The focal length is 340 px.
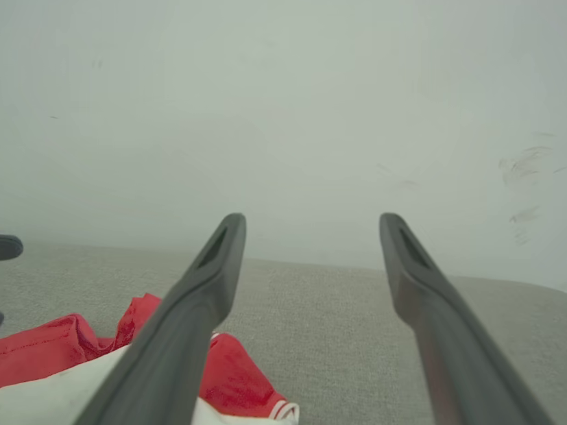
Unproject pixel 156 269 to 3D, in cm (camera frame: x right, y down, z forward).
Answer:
(-16.0, 7.1, 43.8)

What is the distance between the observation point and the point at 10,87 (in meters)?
0.625

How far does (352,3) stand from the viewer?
19.11 inches

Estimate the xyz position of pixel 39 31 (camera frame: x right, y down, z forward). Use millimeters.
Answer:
(-417, -310, 579)

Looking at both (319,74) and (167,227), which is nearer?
(319,74)

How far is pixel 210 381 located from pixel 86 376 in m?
0.096

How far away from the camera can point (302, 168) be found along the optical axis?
0.590m

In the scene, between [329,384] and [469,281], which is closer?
[329,384]

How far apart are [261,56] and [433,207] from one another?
389 millimetres

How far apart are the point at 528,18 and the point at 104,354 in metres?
0.666

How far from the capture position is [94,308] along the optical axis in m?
0.355

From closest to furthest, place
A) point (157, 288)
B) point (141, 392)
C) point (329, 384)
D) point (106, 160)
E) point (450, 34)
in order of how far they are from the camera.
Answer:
point (141, 392) → point (329, 384) → point (157, 288) → point (450, 34) → point (106, 160)

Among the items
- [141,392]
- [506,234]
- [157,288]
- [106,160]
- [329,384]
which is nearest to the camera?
[141,392]

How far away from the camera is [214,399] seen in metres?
0.199

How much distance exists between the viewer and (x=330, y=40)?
50.9 centimetres

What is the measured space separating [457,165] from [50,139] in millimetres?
743

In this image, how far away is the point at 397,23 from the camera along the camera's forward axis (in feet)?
1.591

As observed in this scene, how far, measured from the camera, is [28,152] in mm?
668

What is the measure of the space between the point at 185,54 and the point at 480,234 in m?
0.599

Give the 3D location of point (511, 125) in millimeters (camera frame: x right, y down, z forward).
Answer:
(368, -142, 506)

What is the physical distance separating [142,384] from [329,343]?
27.0cm

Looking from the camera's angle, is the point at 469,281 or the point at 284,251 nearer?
the point at 469,281

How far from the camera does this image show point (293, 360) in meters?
0.290
